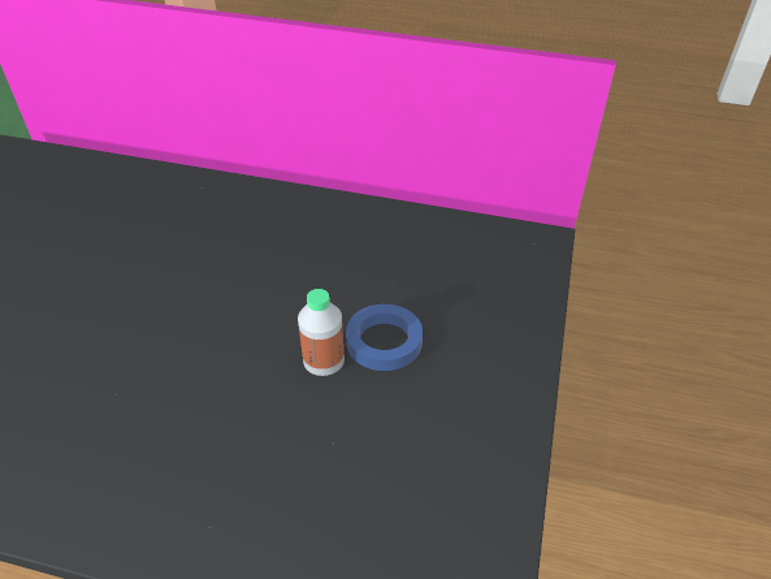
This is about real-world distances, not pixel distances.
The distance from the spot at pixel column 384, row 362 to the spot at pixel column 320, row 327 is 11.6 cm.
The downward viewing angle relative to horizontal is 43°.
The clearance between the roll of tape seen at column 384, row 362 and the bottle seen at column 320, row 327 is 0.9 cm.
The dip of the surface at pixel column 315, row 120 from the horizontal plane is 90°.
